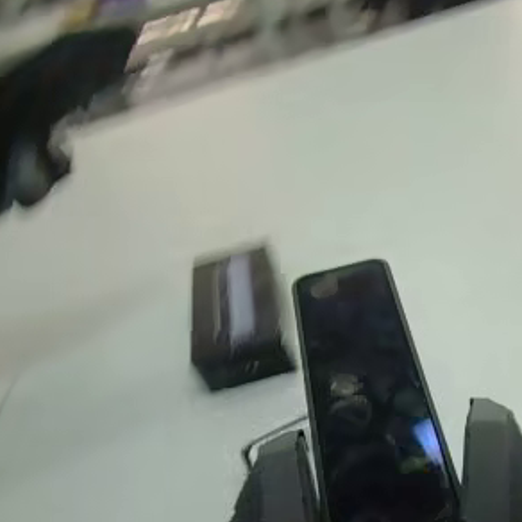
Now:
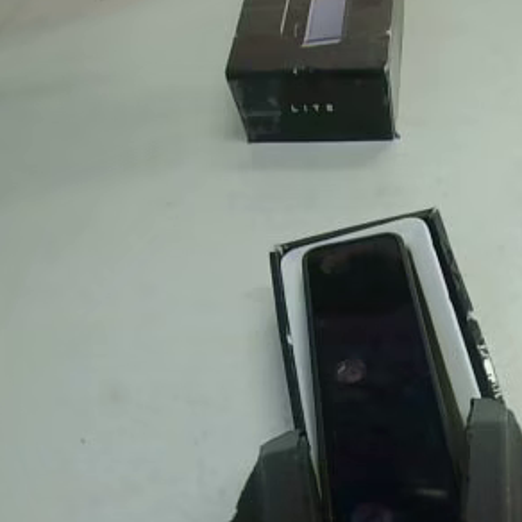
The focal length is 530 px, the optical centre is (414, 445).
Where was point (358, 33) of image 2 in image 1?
[263, 323]
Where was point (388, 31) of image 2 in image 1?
[279, 317]
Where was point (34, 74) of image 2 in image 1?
[58, 384]
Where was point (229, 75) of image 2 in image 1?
[194, 361]
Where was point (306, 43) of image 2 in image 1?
[234, 335]
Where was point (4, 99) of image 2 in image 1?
[40, 404]
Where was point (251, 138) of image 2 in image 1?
[212, 389]
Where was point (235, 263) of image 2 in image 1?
[216, 462]
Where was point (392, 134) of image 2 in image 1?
[295, 368]
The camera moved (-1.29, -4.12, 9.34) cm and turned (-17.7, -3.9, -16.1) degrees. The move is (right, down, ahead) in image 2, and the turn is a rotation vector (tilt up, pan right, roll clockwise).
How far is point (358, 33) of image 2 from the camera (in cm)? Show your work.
Match in image 1: (263, 323)
Lens distortion: small
Without the rotation = (263, 323) rotated by (17.7, 3.9, 16.1) degrees = (352, 97)
Disparity in y = 97 - 33 = 64 px
Pixels from centre = 97 - 445 = -348 px
Depth = (focal length · move down - pixels from centre · move ahead) / disparity = (530 · (-4.12) - (-348) · 9.34) / 64 = (-2183.6 - (-3250.32)) / 64 = 1066.72 / 64 = 16.7 cm
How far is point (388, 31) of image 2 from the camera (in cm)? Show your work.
Match in image 1: (279, 317)
Lens distortion: small
Without the rotation = (279, 317) rotated by (17.7, 3.9, 16.1) degrees = (371, 95)
Disparity in y = 95 - 31 = 64 px
Pixels from centre = 95 - 445 = -350 px
Depth = (focal length · move down - pixels from centre · move ahead) / disparity = (530 · (-4.12) - (-350) · 9.34) / 64 = (-2183.6 - (-3269)) / 64 = 1085.4 / 64 = 17.0 cm
